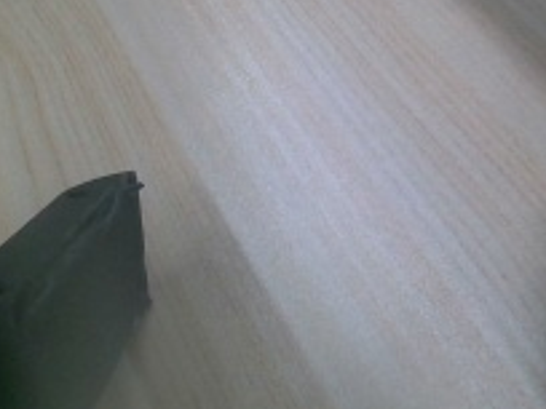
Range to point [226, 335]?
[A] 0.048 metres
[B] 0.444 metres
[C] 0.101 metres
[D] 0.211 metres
[C]

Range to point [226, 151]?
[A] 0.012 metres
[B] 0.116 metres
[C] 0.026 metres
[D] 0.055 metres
[B]

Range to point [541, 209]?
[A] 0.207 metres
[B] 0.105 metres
[B]

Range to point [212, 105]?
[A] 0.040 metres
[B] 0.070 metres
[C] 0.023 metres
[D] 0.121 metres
[D]

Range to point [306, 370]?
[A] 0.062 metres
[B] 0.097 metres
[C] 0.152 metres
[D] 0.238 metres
[B]

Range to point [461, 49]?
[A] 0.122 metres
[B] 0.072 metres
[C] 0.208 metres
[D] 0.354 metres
[A]

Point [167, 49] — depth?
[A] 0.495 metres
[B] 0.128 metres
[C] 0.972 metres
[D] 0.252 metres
[B]

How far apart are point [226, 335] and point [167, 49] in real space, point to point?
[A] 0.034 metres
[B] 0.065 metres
[B]

